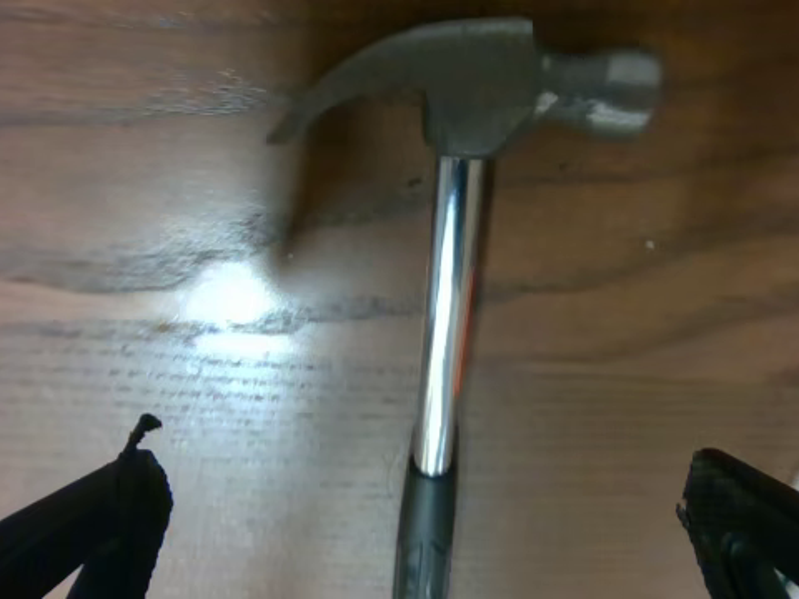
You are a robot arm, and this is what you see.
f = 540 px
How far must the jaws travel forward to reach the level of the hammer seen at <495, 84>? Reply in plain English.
Projected onto the approach axis, the distance from the fingertips to the hammer seen at <495, 84> comes to 1.0in.
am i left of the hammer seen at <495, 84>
Yes.
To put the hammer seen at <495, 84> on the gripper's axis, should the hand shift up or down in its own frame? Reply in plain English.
For pointing at the hammer seen at <495, 84>, the required vertical shift in gripper coordinates is up.
